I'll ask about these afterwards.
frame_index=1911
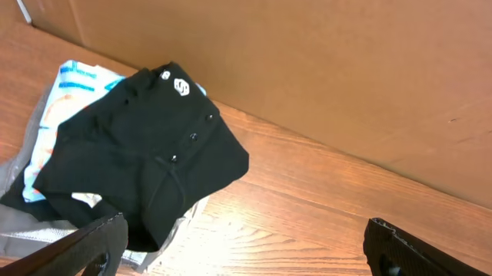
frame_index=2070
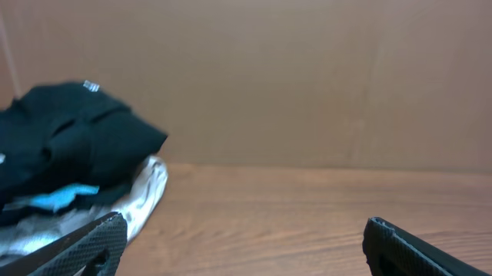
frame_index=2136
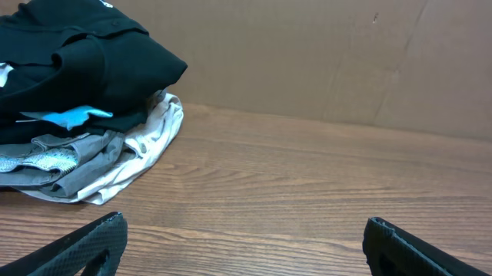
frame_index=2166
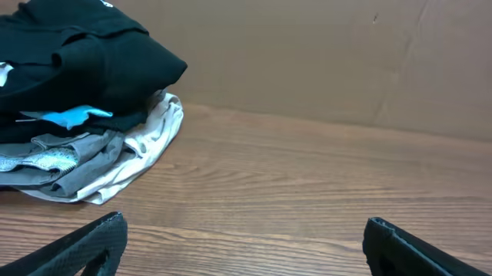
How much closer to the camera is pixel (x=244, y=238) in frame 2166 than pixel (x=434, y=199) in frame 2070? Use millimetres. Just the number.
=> 286
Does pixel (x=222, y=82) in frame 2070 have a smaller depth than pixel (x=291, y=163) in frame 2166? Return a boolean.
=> false
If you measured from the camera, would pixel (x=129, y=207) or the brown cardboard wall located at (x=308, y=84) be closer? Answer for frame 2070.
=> pixel (x=129, y=207)
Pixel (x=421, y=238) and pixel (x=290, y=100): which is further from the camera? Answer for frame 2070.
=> pixel (x=290, y=100)
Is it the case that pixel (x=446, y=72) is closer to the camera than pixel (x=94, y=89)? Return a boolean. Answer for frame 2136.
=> false
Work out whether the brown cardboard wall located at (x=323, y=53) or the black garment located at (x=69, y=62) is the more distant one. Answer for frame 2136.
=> brown cardboard wall
